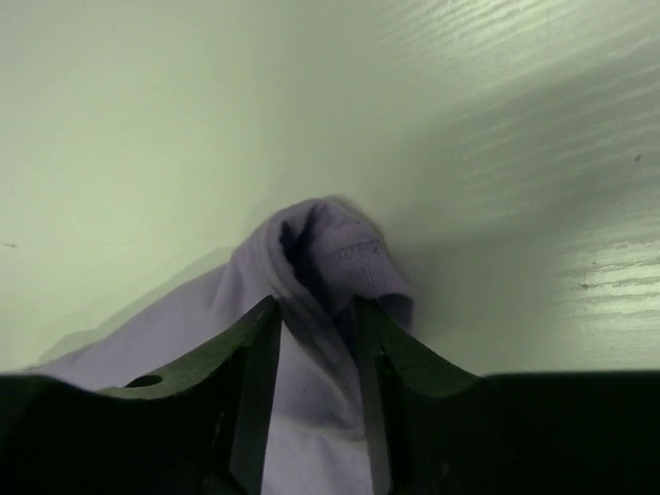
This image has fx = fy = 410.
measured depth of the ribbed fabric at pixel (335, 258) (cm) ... 13.9
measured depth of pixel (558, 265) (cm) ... 12.0
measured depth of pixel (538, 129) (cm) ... 11.0
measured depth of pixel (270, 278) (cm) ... 14.3
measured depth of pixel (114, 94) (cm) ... 16.9
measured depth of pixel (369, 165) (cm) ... 13.3
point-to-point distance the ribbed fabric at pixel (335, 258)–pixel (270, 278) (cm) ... 2.4
